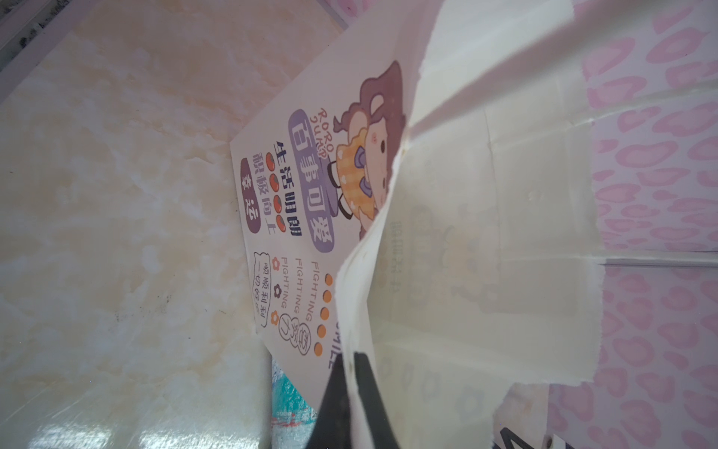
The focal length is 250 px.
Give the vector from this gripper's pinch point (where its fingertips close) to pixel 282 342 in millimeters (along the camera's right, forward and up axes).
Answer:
(-56, 119, -43)

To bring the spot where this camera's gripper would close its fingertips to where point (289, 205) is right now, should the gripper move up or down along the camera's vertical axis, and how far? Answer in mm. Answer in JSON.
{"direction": "up", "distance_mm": 64}

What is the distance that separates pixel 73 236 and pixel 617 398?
109.7 cm

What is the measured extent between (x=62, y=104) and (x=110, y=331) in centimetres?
19.1

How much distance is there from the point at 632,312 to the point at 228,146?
3.396 ft

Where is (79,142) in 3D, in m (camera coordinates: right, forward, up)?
(-0.241, 0.223, 0.068)

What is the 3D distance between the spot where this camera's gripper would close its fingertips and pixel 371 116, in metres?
0.098

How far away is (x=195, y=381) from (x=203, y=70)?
1.028 feet

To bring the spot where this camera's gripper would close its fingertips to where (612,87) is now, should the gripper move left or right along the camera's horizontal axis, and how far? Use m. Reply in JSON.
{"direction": "right", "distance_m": 0.400}

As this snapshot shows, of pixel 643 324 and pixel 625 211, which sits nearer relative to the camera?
pixel 625 211

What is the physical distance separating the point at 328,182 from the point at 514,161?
12.9 centimetres

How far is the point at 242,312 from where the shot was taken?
284 mm

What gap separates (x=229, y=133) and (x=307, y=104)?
0.604ft

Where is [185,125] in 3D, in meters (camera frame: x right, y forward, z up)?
(-0.176, 0.269, 0.099)

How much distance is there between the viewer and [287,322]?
205 mm

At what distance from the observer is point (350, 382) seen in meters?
0.076

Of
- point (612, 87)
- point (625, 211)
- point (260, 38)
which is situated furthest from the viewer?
point (625, 211)

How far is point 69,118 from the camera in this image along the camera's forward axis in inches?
8.68

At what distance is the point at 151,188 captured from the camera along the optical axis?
24.8cm

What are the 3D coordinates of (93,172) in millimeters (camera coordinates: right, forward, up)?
(-231, 226, 44)

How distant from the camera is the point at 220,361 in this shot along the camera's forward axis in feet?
0.878

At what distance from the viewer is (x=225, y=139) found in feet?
0.949

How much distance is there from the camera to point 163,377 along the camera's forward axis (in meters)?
0.241

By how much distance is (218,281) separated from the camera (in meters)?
0.273

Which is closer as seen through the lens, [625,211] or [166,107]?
[166,107]

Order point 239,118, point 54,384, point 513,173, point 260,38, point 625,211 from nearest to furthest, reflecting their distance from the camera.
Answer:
point 513,173
point 54,384
point 239,118
point 260,38
point 625,211
